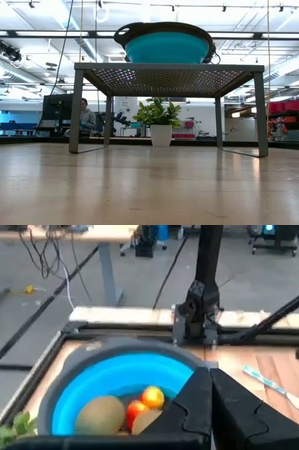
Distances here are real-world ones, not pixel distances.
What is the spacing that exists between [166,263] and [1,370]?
2.281m

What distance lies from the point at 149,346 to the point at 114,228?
1.929 m

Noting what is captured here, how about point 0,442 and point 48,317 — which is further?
point 48,317

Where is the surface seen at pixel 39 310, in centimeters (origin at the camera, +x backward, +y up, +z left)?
(-276.6, 25.5, 103.5)

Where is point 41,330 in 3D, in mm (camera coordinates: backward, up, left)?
(-2489, 62, 910)

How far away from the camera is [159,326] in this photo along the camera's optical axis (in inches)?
32.73

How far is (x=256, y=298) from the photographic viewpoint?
2714 mm

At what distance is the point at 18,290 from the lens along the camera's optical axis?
3.113 m

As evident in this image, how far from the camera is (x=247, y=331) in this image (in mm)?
741

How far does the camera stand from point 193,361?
363mm

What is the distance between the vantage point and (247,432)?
0.194 feet

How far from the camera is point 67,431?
326mm

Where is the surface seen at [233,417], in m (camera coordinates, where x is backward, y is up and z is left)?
(-0.068, -0.020, -0.021)

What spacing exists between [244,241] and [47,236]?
3240 mm

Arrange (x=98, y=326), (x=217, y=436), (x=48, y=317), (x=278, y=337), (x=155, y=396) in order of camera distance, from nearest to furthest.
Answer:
(x=217, y=436), (x=155, y=396), (x=278, y=337), (x=98, y=326), (x=48, y=317)

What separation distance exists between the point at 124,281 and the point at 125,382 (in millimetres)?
2861

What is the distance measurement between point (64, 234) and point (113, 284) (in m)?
0.690

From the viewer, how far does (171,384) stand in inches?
15.16

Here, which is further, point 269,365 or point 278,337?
point 278,337

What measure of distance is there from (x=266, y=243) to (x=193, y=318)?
375.3 cm

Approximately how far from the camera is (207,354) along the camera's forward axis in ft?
2.408

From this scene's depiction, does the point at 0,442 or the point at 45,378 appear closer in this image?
the point at 0,442

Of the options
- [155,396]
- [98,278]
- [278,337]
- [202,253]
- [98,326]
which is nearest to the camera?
[155,396]
